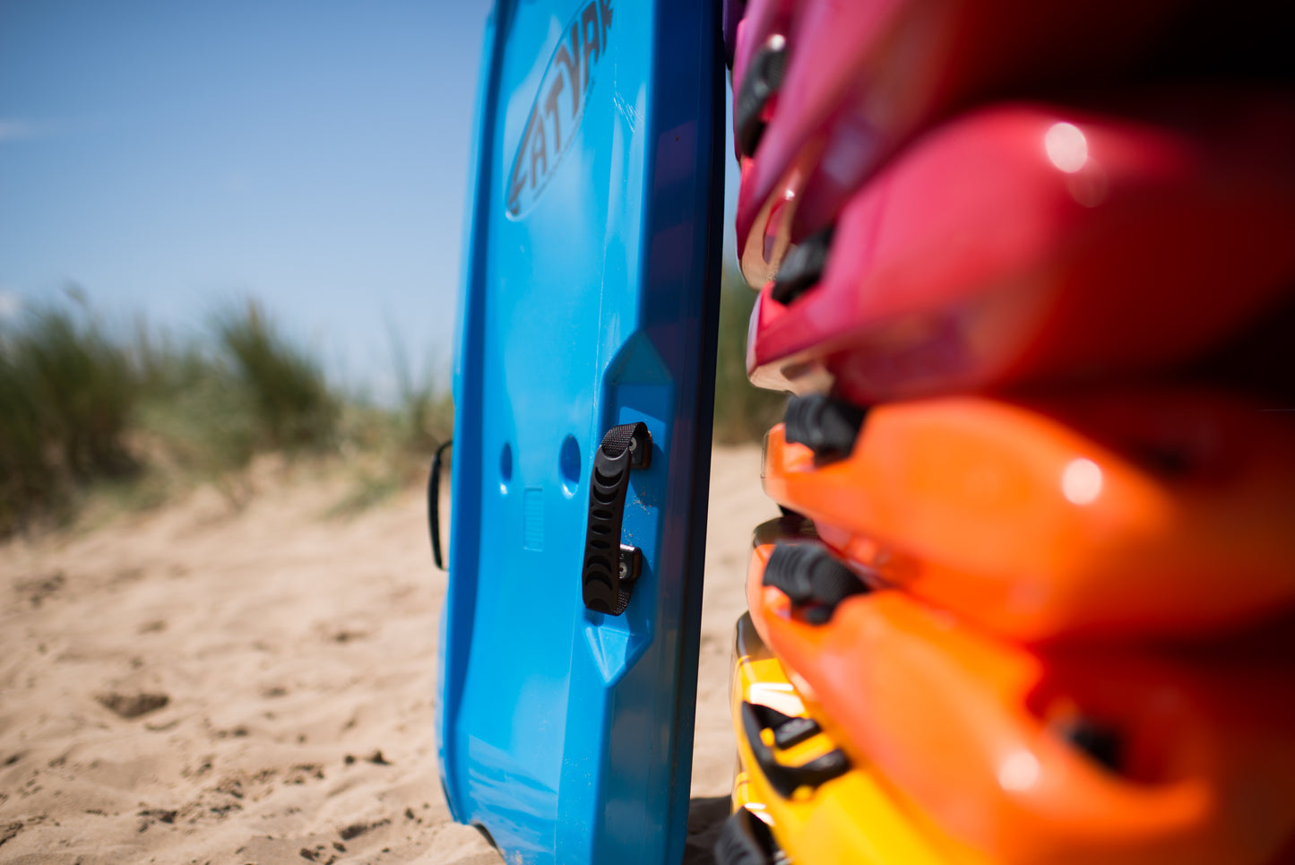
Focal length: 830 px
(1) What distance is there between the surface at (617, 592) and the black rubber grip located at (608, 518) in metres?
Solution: 0.060
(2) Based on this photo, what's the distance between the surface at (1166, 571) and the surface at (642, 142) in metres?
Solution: 0.481
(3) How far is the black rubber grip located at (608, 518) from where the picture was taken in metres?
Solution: 0.651
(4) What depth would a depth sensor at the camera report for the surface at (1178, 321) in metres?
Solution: 0.370
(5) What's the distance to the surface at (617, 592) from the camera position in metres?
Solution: 0.656
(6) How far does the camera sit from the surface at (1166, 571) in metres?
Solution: 0.357
